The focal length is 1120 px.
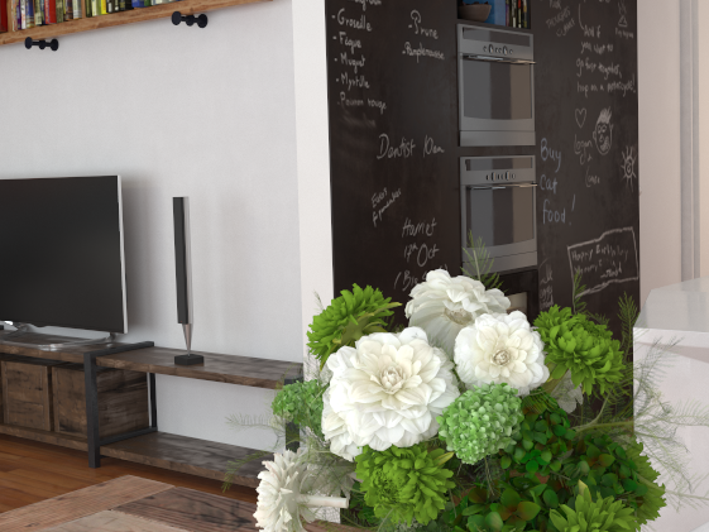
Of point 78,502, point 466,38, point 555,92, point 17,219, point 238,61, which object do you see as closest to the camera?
point 78,502

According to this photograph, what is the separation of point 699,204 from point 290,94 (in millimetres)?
2864

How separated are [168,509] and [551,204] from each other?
3.43 meters

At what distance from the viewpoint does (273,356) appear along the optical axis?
15.2 feet

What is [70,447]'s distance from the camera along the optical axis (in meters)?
5.18

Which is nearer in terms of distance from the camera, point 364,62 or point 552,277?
point 364,62

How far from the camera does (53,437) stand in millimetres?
5024

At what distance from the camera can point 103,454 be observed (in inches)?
190

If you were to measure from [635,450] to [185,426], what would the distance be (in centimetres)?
418

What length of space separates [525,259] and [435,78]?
0.96 metres

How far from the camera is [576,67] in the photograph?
509cm

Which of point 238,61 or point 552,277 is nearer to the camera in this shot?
point 238,61

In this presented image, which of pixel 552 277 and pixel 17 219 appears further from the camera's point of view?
pixel 17 219

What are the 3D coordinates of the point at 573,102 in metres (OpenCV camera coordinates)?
(0.96, -0.72, 5.07)

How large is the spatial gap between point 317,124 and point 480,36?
1021 millimetres

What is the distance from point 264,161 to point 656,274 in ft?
8.33

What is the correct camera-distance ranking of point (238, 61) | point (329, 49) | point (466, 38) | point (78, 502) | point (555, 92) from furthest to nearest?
1. point (555, 92)
2. point (238, 61)
3. point (466, 38)
4. point (329, 49)
5. point (78, 502)

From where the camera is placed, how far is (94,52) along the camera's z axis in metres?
5.15

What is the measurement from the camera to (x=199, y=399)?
493 centimetres

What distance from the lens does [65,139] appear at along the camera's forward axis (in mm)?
5328

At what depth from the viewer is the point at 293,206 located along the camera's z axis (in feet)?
14.8

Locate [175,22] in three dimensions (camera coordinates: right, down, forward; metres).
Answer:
(-0.74, -1.01, 4.59)

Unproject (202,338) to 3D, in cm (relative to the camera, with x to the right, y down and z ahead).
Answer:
(-66, 32, 488)
